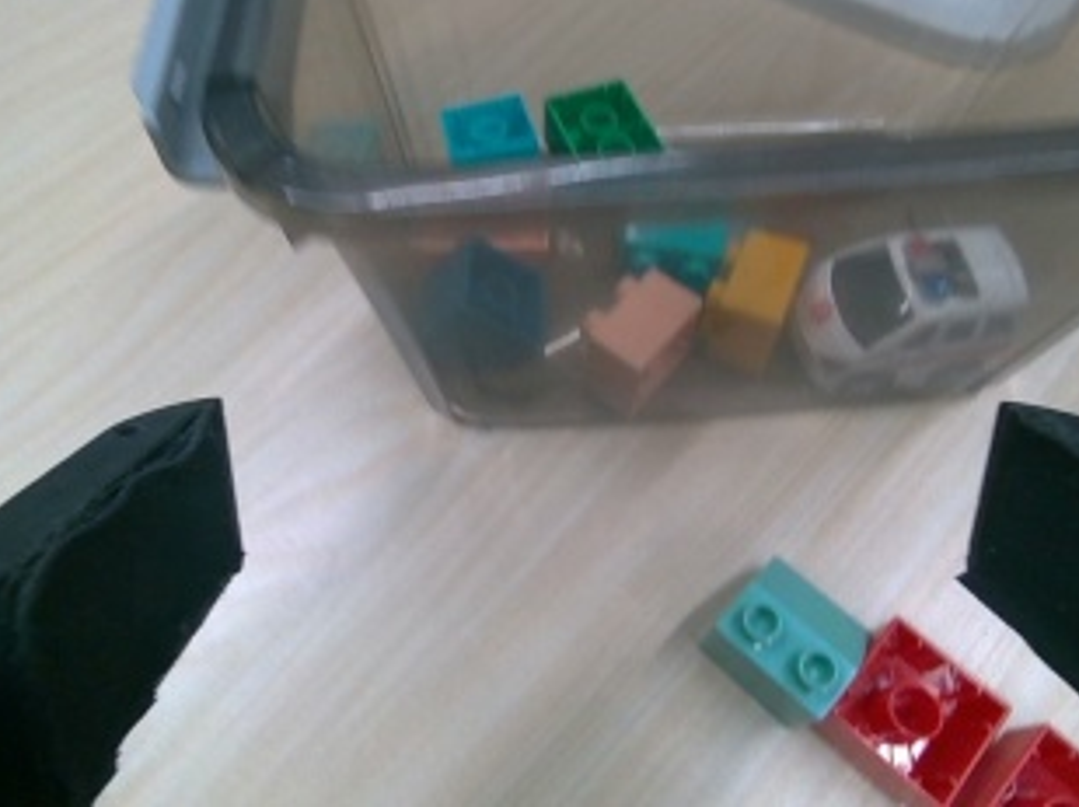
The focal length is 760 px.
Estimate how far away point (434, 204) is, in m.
0.128
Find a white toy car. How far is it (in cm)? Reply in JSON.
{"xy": [895, 347], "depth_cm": 22.0}
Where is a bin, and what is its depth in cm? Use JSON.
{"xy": [689, 190], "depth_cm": 12.6}
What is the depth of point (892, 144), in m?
0.129
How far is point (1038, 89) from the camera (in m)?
0.312
